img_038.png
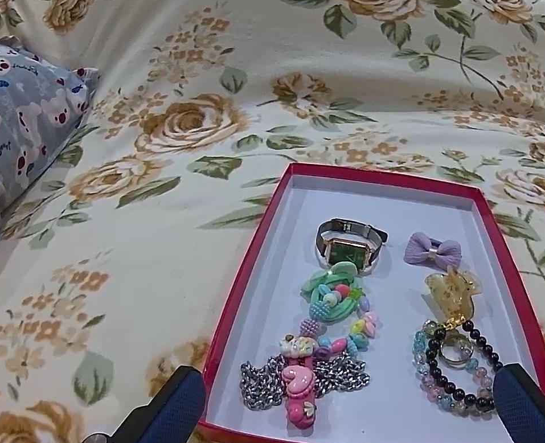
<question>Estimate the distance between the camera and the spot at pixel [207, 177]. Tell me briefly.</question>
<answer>Somewhere near 46.6 centimeters.</answer>
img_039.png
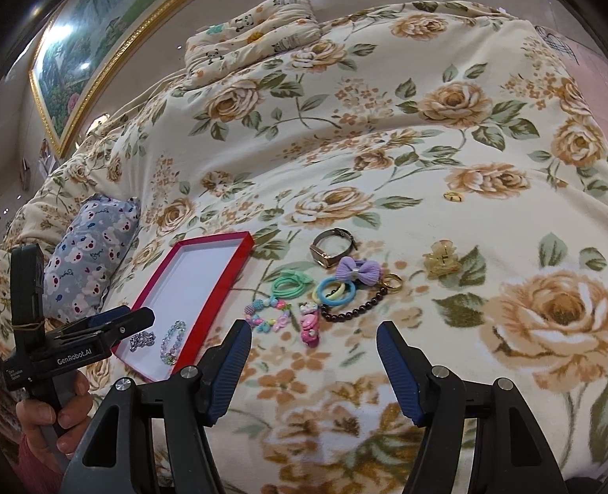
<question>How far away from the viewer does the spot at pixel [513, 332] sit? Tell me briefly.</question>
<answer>About 13.9 centimeters.</answer>
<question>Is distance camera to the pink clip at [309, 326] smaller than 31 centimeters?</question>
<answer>Yes.</answer>
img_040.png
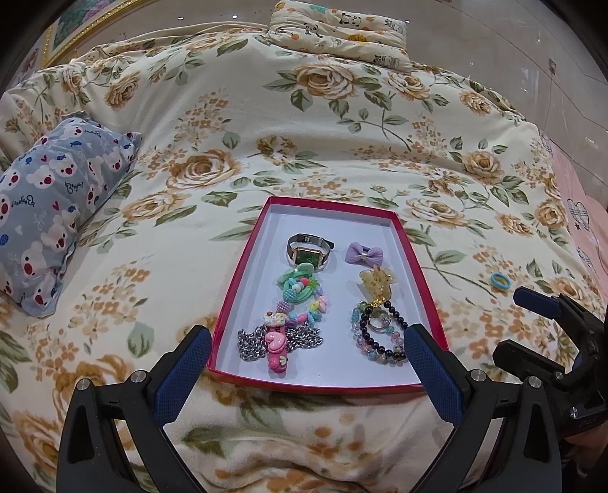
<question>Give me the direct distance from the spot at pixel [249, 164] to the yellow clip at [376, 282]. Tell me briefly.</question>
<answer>Approximately 43.9 centimeters.</answer>
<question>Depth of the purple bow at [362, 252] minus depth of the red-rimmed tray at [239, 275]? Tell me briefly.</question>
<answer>The purple bow at [362, 252] is 5.8 centimeters farther back.</answer>
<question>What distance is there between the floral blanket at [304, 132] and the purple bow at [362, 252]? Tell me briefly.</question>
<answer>I'd say 40.3 centimeters.</answer>
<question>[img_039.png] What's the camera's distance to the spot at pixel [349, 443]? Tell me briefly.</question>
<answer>Roughly 13.5 centimeters from the viewpoint.</answer>
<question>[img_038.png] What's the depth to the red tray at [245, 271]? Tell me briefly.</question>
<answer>It's 25.5 centimeters away.</answer>
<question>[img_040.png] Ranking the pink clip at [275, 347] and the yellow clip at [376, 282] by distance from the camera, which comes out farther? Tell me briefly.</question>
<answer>I think the yellow clip.</answer>
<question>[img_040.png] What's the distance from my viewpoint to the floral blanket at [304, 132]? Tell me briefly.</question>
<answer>Around 53.9 centimeters.</answer>
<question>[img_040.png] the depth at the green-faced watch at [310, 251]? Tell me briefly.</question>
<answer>I'd estimate 28.2 centimeters.</answer>
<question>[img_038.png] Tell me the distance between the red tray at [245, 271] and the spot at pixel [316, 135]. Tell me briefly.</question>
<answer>That's roughly 34.4 centimeters.</answer>
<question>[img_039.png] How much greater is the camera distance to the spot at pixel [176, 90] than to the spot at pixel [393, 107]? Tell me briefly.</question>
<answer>Roughly 10.3 centimeters.</answer>
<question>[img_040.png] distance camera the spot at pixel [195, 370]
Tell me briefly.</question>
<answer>Looks like 8.7 centimeters.</answer>
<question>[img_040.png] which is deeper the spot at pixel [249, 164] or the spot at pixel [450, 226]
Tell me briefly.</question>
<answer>Farther: the spot at pixel [249, 164]</answer>
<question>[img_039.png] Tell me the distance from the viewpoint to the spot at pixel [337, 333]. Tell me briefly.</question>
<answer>It's about 23.1 centimeters away.</answer>
